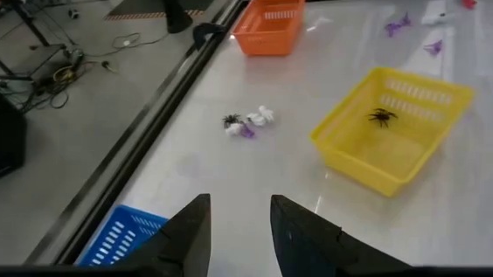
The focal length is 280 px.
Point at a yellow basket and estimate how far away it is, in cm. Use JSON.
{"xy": [379, 154], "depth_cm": 35.2}
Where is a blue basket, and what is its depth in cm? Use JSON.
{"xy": [132, 225], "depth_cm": 36.6}
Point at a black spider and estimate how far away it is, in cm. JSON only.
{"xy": [381, 114], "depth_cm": 38.1}
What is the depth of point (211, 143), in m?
0.451
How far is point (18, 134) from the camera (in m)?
2.360
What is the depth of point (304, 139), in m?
0.403
